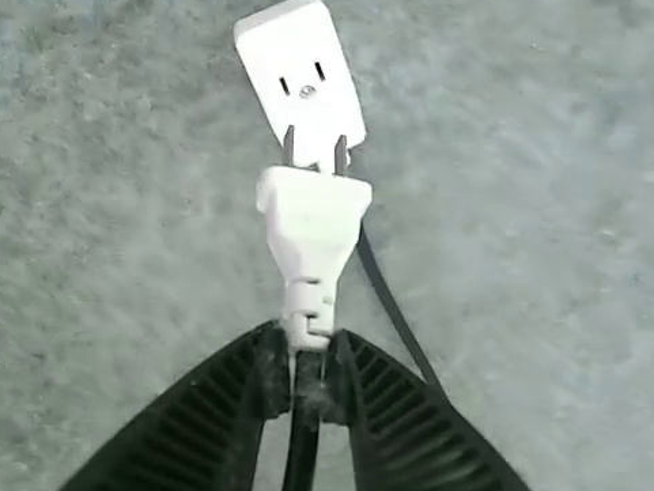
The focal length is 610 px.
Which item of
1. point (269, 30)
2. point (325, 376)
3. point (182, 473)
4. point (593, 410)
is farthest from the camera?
point (593, 410)

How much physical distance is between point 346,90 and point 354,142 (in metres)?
0.02

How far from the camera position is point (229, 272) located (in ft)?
0.79

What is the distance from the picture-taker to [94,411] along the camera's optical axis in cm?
26.5

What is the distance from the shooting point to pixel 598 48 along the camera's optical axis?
216mm

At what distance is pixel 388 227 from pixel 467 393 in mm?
100

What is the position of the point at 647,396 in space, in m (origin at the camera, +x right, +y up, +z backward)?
(0.160, -0.075, -0.303)

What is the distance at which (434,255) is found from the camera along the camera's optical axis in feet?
0.81

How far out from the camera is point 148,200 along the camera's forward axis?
0.22m

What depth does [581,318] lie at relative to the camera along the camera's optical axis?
0.899 ft

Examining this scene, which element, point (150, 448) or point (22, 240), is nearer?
point (150, 448)

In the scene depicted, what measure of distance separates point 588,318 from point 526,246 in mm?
53

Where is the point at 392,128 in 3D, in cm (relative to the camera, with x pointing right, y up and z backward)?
(2.4, 4.2, -22.1)

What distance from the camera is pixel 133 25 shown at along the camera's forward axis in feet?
0.64

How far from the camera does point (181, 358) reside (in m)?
0.26

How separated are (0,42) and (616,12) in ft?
0.67

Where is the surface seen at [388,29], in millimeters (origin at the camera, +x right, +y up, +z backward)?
(21, 72, -205)

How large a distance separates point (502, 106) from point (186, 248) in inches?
5.05

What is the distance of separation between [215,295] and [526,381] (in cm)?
15.2

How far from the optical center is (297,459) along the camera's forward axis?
0.11m

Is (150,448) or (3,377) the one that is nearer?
(150,448)

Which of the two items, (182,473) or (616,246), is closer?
(182,473)

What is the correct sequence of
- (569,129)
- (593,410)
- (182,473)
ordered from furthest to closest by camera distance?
1. (593,410)
2. (569,129)
3. (182,473)
